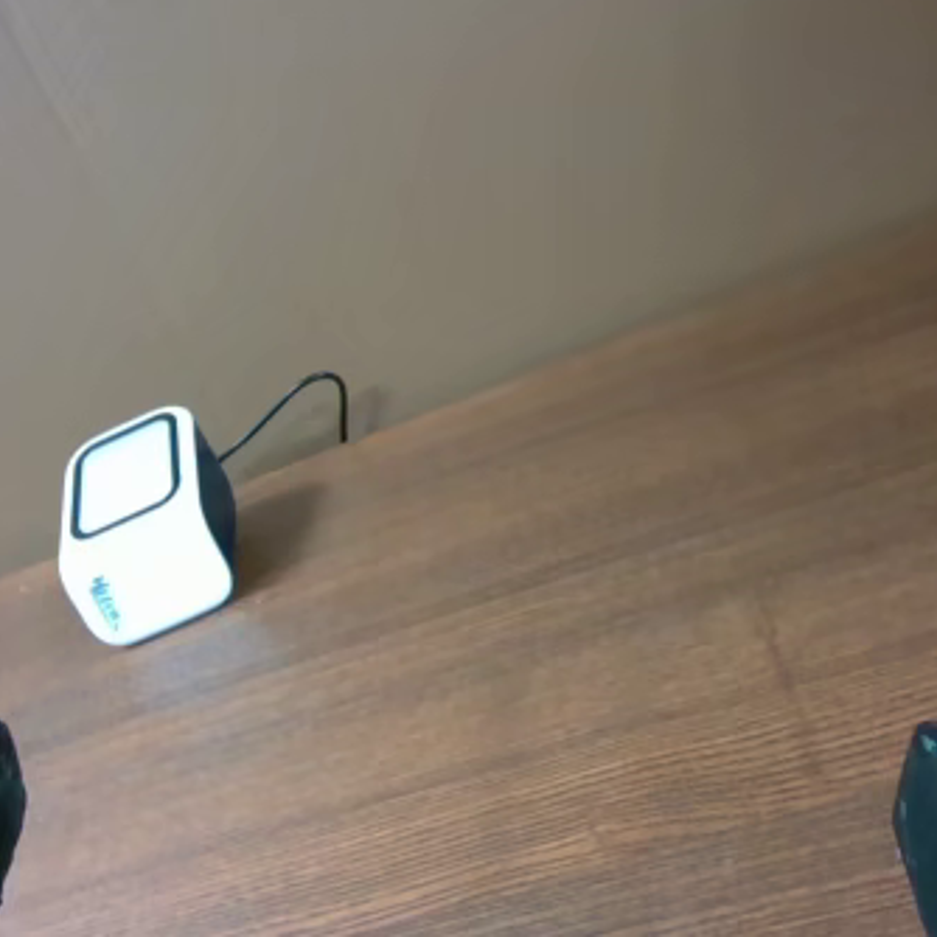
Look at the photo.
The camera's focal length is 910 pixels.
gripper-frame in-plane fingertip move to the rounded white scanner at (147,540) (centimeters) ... 17.5 left, 19.2 down
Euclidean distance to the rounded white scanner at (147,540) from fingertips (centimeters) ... 44.2
